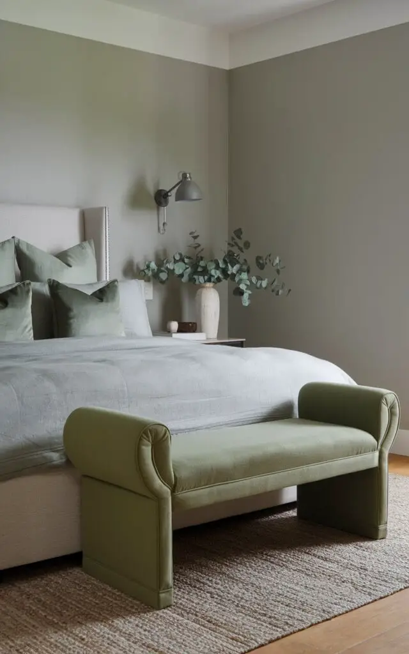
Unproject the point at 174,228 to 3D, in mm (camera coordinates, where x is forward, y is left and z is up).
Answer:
(5531, 201, 668)

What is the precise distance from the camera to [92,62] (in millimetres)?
5023

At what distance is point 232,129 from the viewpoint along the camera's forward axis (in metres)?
5.74

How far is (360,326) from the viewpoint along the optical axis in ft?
16.5

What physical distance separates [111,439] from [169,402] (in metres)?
0.56

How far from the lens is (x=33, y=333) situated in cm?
405

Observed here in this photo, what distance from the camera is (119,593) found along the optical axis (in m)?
2.61

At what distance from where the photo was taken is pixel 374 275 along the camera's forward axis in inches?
194

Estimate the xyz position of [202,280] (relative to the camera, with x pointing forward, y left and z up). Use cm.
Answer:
(521, 1, 30)

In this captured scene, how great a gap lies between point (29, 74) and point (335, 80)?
6.11 ft

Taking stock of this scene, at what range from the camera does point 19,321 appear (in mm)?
3721

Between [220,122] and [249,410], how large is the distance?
3021mm

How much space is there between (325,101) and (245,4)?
78 centimetres

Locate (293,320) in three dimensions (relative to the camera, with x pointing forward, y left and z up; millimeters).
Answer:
(5449, -594, 45)

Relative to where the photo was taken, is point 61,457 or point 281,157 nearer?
point 61,457

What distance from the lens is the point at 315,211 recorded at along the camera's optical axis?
525cm

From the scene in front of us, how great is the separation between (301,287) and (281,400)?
2082 millimetres

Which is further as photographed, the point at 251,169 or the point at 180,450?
the point at 251,169

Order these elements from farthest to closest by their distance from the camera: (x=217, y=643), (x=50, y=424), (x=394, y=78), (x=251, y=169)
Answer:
(x=251, y=169), (x=394, y=78), (x=50, y=424), (x=217, y=643)

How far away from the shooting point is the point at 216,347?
3662 millimetres

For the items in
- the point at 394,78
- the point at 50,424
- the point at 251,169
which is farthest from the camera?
the point at 251,169

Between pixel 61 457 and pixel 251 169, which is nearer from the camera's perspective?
pixel 61 457

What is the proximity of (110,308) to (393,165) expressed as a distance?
6.33 feet
